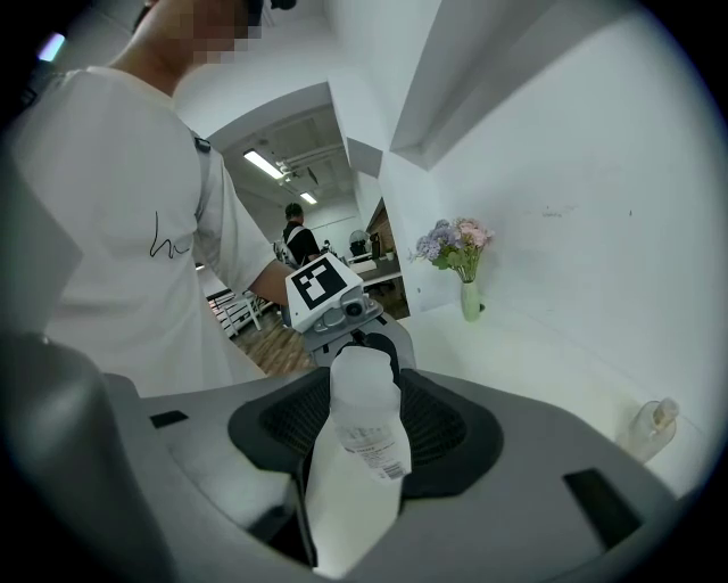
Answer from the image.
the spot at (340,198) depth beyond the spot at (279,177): 158.8 centimeters
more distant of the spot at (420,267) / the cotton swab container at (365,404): the spot at (420,267)
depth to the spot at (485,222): 48.4 centimeters
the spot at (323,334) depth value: 19.1 centimeters
